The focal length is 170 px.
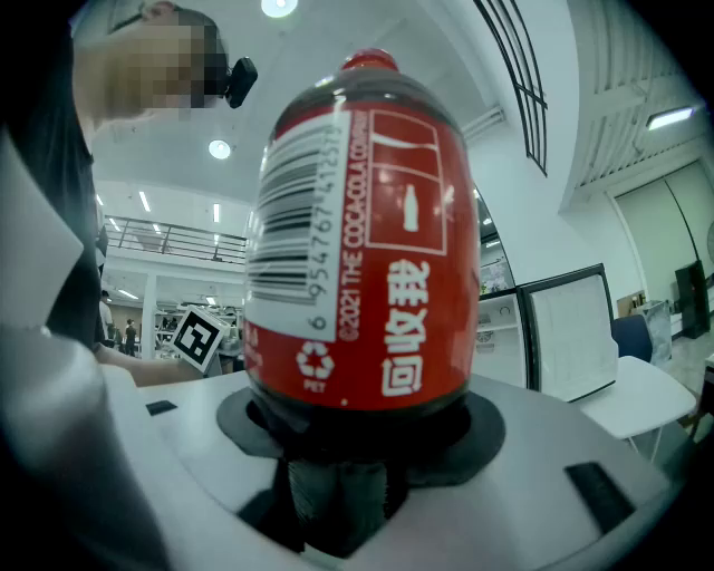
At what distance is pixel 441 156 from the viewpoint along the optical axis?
5.3 centimetres

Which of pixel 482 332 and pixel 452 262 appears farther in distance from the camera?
pixel 482 332

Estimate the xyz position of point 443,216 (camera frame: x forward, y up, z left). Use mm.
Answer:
(52, 22, -29)

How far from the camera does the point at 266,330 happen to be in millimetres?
52

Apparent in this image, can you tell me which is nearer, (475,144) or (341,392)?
(341,392)

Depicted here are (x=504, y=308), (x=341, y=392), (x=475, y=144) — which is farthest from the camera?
(x=475, y=144)

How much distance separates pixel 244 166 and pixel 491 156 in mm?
5732

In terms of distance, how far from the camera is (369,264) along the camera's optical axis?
0.150ft

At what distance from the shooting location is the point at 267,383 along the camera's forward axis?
0.052 meters

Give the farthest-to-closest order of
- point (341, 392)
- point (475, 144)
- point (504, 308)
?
point (475, 144) → point (504, 308) → point (341, 392)

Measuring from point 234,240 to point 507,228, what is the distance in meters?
6.194

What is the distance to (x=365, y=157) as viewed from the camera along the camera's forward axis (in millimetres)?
47

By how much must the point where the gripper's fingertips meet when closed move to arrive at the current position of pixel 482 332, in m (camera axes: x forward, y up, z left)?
(0.619, -0.208, -0.640)

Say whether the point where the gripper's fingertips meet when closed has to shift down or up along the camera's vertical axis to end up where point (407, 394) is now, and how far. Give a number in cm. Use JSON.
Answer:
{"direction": "up", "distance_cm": 1.8}

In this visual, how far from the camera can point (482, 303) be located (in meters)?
0.602

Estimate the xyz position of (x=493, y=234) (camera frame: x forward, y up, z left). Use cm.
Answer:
(285.6, 97.2, -279.0)

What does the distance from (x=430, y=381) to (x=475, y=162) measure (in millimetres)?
4599

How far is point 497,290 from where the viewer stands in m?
0.574

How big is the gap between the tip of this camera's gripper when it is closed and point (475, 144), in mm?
4877

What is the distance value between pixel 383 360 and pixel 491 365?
99.3cm

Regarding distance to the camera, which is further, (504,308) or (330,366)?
(504,308)

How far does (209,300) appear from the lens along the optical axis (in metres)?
3.341

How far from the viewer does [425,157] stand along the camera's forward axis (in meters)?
0.050

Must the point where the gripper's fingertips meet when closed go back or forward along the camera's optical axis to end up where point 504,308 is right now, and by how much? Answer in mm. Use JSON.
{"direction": "forward", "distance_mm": 552}

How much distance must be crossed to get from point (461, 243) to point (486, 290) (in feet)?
2.538

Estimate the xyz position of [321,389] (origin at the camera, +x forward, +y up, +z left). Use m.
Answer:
(0.045, -0.033, 0.011)

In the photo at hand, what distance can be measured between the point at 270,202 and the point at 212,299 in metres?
4.913
